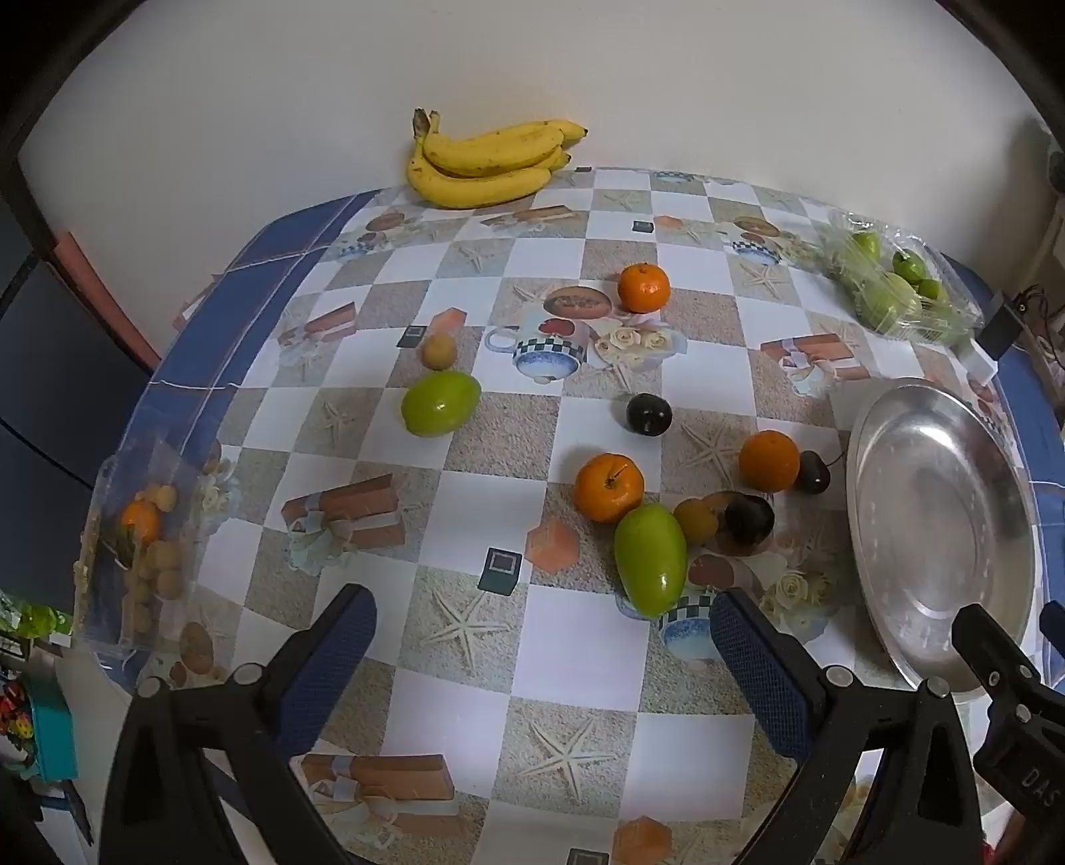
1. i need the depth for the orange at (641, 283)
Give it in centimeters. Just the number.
27.0
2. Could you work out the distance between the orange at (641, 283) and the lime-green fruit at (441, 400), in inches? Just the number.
6.5
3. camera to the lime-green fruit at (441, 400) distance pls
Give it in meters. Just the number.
0.239
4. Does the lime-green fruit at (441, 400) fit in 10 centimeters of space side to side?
yes
